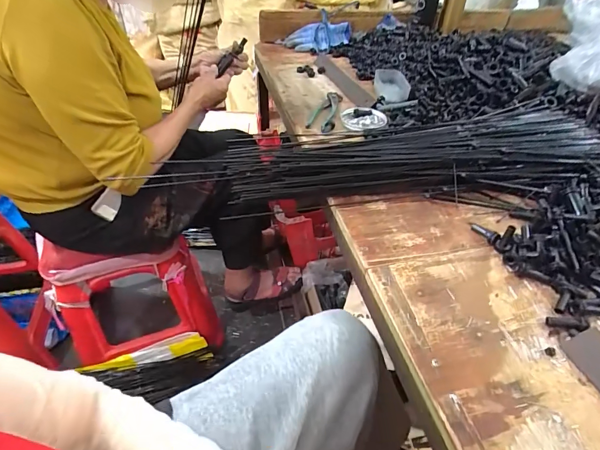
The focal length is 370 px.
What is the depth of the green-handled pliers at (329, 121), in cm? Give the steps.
Opposite edges: (334, 92), (322, 133)
True size parallel to the image plane ≈ 9.1 cm
Size in the image = √((334 - 322)² + (133 - 92)²) = 43 px
Distance = focal length · true size / size in the image = 370 · 9.1 / 43 = 78.3 cm
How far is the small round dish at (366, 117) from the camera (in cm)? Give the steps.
Opposite edges: (340, 119), (387, 119)
True size parallel to the image plane ≈ 9.7 cm
Size in the image = 387 - 340 = 47 px
Distance = focal length · true size / size in the image = 370 · 9.7 / 47 = 76.4 cm
